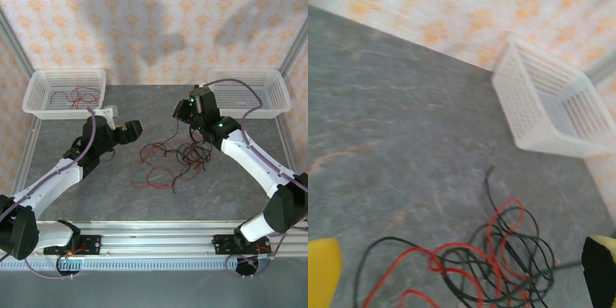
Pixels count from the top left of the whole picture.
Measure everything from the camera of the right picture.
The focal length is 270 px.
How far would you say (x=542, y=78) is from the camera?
70.9cm

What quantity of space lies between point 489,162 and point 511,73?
0.649 feet

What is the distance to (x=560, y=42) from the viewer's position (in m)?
0.634

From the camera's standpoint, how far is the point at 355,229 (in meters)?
0.288

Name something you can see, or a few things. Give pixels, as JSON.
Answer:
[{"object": "cables", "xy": [494, 260]}]

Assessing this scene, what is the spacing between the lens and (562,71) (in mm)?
712

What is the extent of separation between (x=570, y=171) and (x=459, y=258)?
16.00 inches

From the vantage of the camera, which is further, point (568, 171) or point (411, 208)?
point (568, 171)

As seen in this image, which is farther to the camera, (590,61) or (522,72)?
(590,61)

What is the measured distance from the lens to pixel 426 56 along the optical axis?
0.523 metres

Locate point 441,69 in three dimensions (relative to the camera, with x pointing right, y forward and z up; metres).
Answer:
(-0.041, 0.529, 0.167)

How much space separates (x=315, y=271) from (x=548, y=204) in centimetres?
50.0

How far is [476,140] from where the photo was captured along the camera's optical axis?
48.8 centimetres

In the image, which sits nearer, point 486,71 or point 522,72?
point 522,72

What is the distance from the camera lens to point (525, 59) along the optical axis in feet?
2.070

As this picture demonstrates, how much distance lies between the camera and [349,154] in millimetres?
325

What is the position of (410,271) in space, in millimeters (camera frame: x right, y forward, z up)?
(-58, 302, -133)

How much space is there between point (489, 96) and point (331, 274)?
1.773 feet
